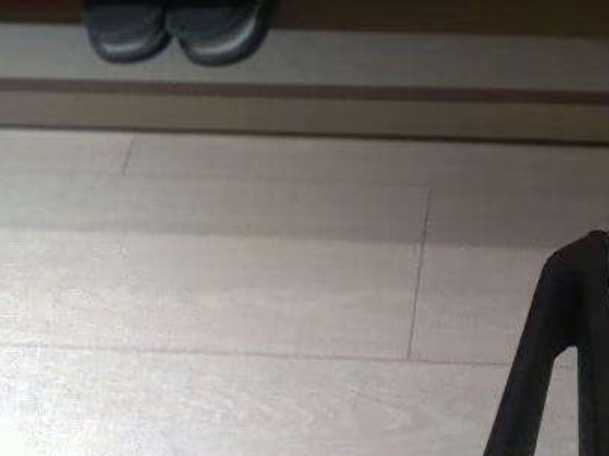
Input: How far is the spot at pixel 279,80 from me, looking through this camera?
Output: 991 millimeters
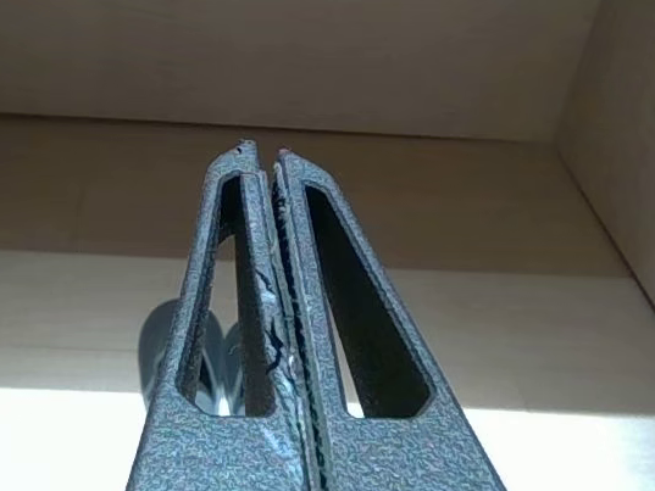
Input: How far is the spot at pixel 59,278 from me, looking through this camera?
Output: 1111 millimeters
